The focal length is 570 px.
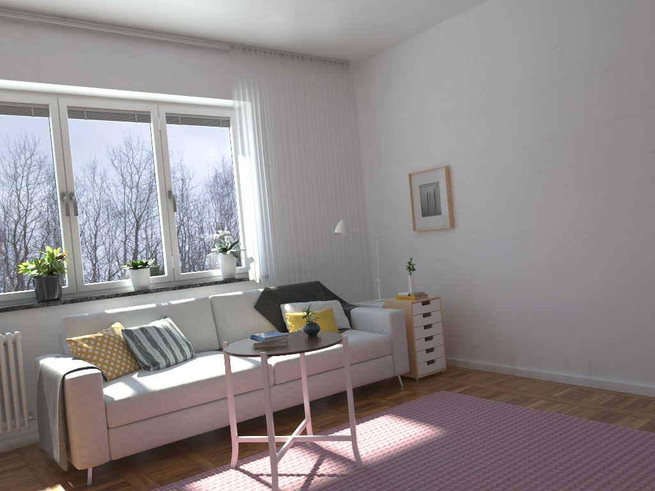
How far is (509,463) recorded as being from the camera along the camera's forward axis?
2.77 metres

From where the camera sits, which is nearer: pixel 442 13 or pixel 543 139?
pixel 543 139

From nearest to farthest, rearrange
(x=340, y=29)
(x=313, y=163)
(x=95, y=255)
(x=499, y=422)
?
(x=499, y=422)
(x=95, y=255)
(x=340, y=29)
(x=313, y=163)

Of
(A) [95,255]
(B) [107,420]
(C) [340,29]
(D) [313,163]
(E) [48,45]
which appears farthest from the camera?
(D) [313,163]

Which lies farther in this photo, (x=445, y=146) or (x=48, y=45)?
(x=445, y=146)

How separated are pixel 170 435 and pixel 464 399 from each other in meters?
1.94

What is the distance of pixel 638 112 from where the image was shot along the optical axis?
11.7ft

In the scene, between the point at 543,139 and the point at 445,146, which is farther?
the point at 445,146

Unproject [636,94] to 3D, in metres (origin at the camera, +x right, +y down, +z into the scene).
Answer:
(1.94, -1.01, 3.56)

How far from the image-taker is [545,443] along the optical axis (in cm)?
298

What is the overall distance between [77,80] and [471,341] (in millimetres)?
3661

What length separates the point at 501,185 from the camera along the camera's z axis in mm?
4394

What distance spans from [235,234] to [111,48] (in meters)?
1.78

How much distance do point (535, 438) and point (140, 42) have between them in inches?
153

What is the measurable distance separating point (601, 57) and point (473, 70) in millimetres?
1041

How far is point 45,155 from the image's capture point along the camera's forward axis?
4.16 meters

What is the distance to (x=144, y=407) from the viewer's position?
3.13 m

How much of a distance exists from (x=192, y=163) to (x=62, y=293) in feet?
4.90

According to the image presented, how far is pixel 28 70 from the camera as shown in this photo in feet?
12.7

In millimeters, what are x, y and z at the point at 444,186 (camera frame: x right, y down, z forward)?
(990, -583, 4786)

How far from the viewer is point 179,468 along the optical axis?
3.13m

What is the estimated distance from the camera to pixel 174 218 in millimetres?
4702

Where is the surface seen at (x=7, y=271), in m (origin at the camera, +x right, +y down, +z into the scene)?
(-2.25, 0.11, 3.99)
